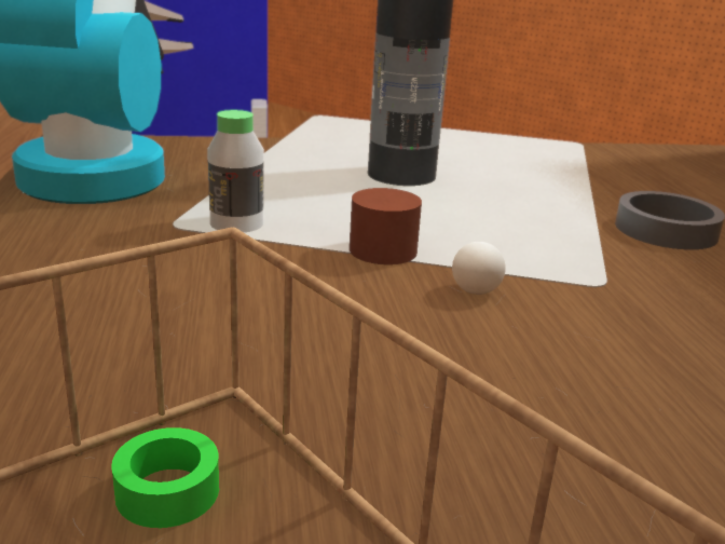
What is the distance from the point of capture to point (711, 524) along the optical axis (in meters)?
0.207

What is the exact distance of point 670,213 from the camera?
2.459 ft

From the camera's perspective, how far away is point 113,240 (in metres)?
0.627

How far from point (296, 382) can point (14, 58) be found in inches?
16.85

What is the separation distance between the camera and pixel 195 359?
1.521 ft

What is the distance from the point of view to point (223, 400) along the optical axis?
16.76 inches

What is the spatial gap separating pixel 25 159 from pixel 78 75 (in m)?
0.102

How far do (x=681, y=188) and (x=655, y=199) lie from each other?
0.412 ft

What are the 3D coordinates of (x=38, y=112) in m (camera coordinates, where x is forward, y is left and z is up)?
(0.693, 0.300, 0.147)

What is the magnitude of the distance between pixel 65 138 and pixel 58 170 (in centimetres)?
3.6

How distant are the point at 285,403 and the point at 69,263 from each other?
125 millimetres

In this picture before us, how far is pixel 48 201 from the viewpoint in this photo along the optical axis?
0.700 m

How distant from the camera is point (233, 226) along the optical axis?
649mm

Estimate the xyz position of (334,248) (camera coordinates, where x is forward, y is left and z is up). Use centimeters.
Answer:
(63.2, 2.3, 1.9)

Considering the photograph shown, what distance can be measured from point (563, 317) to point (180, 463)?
298 mm

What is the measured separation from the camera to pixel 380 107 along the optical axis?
2.549 feet

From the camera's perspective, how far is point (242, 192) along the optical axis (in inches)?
25.12

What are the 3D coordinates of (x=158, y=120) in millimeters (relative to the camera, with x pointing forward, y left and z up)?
(2605, 710, 526)
